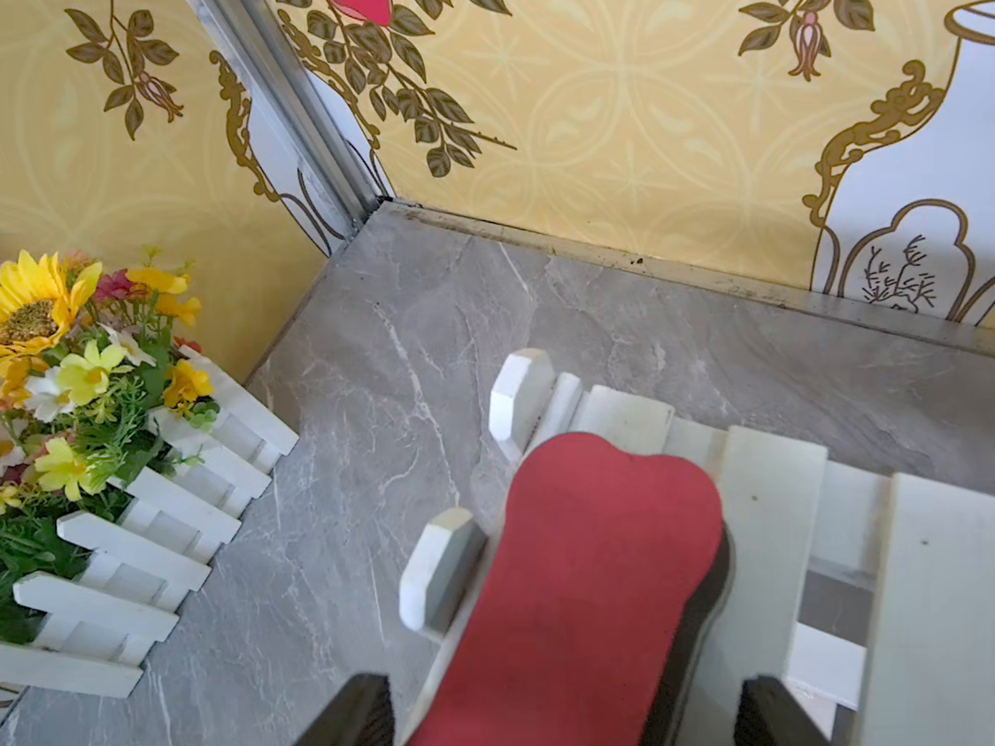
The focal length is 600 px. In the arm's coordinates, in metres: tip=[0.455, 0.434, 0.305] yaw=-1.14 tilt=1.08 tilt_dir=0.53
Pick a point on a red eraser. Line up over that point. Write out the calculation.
Red eraser: at (586, 567)
Spot straight below the gripper: (556, 708)
Offset right in the picture ~ 0.006 m
Offset up in the picture ~ 0.018 m
Picture right, in the arm's axes = (cos(yaw), sin(yaw)) = (cos(-1.14), sin(-1.14)) = (0.418, -0.909)
Picture up, in the arm's axes = (-sin(yaw), cos(yaw)) = (0.909, 0.418)
Move = offset right * picture right + offset up * picture up = 0.006 * (0.418, -0.909) + 0.018 * (0.909, 0.418) = (0.019, 0.002) m
Target = tip + move = (0.455, 0.434) + (0.019, 0.002) = (0.474, 0.436) m
Distance to move = sqrt(0.019**2 + 0.002**2) = 0.019 m
Already lined up (within 0.02 m)? 0.019 < 0.02, so yes
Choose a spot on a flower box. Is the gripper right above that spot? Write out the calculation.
Flower box: at (55, 475)
Spot straight below the gripper: (556, 708)
Offset right in the picture ~ -0.298 m
Offset up in the picture ~ 0.124 m
Picture right, in the arm's axes = (cos(yaw), sin(yaw)) = (cos(-1.14), sin(-1.14)) = (0.418, -0.909)
Picture up, in the arm's axes = (-sin(yaw), cos(yaw)) = (0.909, 0.418)
Move = offset right * picture right + offset up * picture up = -0.298 * (0.418, -0.909) + 0.124 * (0.909, 0.418) = (-0.012, 0.323) m
Target = tip + move = (0.455, 0.434) + (-0.012, 0.323) = (0.443, 0.757) m
Distance to move = sqrt((-0.012)**2 + 0.323**2) = 0.323 m
Lined up (within 0.02 m)? 0.323 >= 0.02, so no
